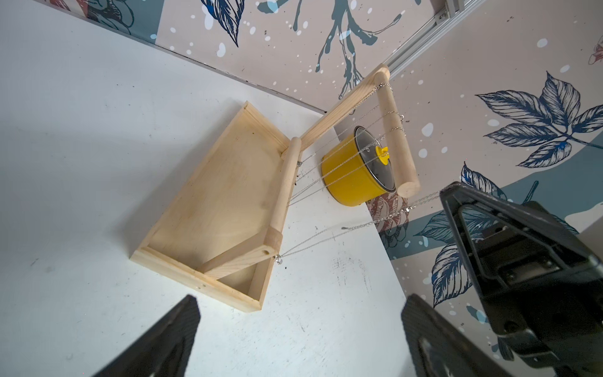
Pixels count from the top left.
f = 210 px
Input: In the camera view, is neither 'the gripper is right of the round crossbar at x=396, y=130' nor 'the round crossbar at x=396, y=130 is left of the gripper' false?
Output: No.
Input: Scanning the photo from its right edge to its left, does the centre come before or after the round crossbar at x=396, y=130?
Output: After.
